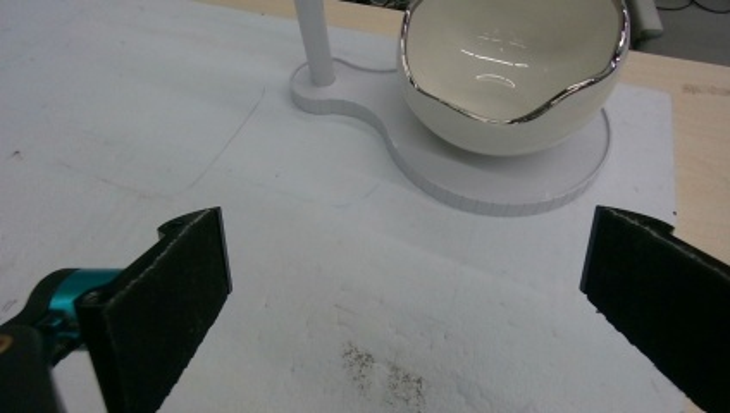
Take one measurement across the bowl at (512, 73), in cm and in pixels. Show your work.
Physical span ≈ 11.7 cm
Edge pixels: (403, 78), (617, 78)
Apparent span = 617 - 403 = 214 px
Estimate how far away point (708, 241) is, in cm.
25.8
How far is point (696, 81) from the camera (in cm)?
34.7
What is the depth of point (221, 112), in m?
0.326
